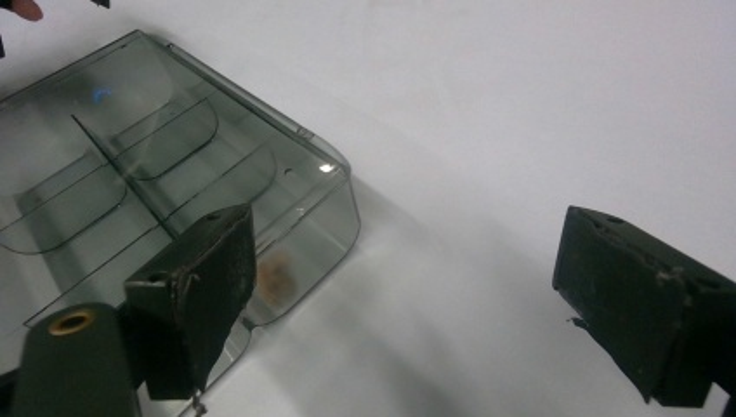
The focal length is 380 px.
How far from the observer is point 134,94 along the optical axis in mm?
241

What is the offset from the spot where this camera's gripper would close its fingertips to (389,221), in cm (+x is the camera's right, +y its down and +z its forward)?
(0.2, 0.0, 6.5)

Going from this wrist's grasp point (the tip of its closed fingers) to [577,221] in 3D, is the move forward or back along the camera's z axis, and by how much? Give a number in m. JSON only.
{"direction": "back", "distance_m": 0.027}

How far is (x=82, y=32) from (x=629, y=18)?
1.463 feet

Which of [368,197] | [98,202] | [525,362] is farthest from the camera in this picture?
[98,202]

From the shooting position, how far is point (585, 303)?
3.26 inches

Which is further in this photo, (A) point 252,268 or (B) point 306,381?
(B) point 306,381

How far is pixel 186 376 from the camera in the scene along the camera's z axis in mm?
67

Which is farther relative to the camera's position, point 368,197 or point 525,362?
point 368,197

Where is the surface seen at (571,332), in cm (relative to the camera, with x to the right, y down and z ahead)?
(7.5, 4.6, 13.8)

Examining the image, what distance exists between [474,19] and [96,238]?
274 mm

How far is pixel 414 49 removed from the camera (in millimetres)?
257

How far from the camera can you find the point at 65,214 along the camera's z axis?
0.205 m

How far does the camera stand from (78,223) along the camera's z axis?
0.200m

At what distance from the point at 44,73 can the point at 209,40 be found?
140 millimetres

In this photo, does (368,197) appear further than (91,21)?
No

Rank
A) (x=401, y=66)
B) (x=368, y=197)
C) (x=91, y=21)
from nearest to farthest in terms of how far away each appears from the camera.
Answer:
(x=368, y=197) → (x=401, y=66) → (x=91, y=21)

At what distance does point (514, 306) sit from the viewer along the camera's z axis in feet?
0.482

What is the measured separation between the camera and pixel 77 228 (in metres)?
0.198

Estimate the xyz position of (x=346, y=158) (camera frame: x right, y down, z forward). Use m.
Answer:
(-0.011, -0.027, 0.205)

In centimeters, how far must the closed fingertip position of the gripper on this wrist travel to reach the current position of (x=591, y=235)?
5.0

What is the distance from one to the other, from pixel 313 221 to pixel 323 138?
2.29 inches

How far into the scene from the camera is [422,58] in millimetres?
249

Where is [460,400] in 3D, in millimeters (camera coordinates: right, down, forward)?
(33, 67, 131)

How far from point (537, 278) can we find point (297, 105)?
16.9 centimetres

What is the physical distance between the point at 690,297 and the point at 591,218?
2.6 centimetres

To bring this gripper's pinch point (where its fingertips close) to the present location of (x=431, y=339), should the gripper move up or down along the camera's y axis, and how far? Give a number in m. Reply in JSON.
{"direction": "down", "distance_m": 0.044}
